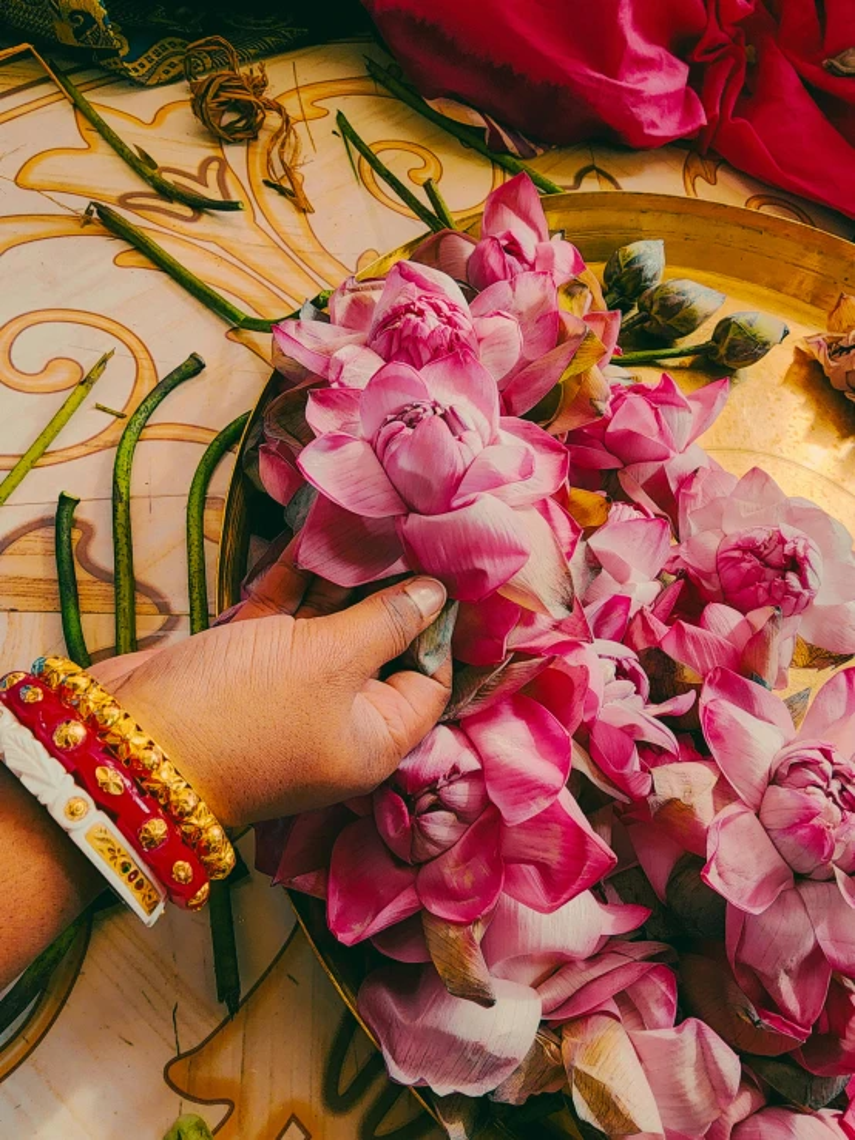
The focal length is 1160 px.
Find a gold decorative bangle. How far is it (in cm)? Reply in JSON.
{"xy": [141, 761], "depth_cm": 27.1}
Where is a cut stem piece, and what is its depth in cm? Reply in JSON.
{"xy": [125, 503], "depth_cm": 42.3}
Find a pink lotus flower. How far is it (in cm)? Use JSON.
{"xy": [446, 329], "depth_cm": 30.7}
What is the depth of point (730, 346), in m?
0.460
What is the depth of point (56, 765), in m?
0.270
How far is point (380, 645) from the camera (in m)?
0.285
